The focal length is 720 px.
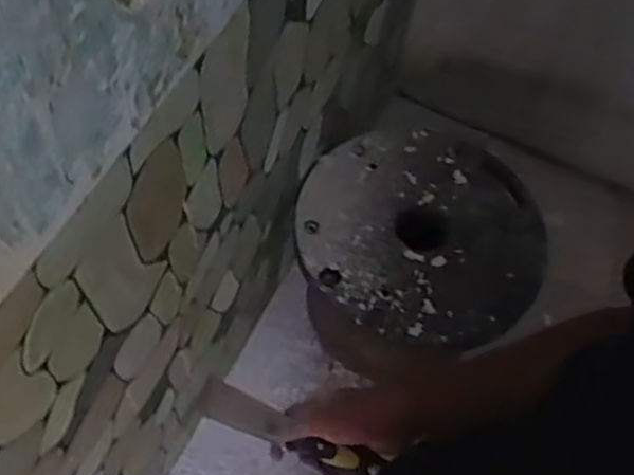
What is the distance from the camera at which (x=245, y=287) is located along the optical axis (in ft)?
4.423

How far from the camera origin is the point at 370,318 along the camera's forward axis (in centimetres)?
129.8

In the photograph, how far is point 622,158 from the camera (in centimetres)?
193.8

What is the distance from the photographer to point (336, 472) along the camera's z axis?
0.661 meters

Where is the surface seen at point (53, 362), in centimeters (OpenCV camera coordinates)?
(-28.1, 13.3, 75.8)

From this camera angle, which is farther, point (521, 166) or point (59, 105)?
point (521, 166)

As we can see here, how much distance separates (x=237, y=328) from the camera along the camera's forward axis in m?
1.357

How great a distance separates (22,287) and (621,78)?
1.642 m

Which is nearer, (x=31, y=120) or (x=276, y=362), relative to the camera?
(x=31, y=120)

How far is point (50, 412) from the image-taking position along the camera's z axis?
2.562 ft

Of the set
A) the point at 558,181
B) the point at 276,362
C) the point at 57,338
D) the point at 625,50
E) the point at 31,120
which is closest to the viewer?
the point at 31,120

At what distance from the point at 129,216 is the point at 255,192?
1.445 ft

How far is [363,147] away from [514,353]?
3.203 feet

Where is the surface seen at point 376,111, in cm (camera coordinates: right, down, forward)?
(14.9, -31.6, 179.8)

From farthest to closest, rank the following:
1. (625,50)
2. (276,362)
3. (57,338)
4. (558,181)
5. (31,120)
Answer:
(558,181) → (625,50) → (276,362) → (57,338) → (31,120)

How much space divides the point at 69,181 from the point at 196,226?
36.4 centimetres

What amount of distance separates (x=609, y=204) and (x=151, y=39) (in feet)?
5.429

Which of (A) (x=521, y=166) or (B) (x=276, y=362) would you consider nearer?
(B) (x=276, y=362)

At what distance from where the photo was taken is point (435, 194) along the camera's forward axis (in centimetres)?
145.9

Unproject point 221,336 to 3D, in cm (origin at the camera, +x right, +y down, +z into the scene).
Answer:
(-17.2, 18.0, 129.0)

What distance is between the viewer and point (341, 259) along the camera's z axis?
1.356m

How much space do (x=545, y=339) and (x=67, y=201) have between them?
0.421m

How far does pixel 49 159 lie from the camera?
577mm
